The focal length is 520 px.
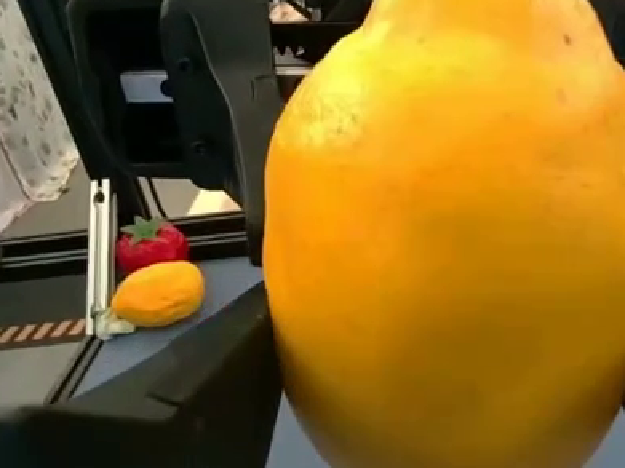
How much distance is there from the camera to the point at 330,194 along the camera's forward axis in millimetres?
73

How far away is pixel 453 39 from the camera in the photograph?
0.070 m

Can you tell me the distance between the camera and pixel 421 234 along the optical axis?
0.222 ft

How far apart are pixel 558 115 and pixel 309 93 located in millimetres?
36

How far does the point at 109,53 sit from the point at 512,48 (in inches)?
5.04

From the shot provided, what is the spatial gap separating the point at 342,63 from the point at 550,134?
3.2 centimetres

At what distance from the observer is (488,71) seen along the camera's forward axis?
67mm

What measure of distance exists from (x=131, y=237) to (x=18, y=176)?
2.281 meters

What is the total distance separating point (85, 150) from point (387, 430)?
52.5cm

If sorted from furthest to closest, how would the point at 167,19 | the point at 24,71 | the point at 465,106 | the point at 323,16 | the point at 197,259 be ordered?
the point at 24,71, the point at 197,259, the point at 323,16, the point at 167,19, the point at 465,106

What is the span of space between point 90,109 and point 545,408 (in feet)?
0.490

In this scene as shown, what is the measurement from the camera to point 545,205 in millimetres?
65

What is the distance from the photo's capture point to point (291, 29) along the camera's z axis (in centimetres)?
15.8

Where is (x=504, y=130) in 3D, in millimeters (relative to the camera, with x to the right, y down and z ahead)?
(25, -14, 65)

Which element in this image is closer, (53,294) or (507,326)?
(507,326)

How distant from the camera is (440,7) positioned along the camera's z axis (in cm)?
7.0

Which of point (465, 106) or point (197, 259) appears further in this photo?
point (197, 259)

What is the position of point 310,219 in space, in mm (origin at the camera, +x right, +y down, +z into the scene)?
(0, -2, 75)

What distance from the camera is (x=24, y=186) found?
252.4 cm

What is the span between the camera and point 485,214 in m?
0.065

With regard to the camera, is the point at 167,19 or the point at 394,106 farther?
the point at 167,19

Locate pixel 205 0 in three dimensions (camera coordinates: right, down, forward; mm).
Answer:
(-27, -60, 135)

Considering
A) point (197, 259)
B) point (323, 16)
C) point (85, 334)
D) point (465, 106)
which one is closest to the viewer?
point (465, 106)
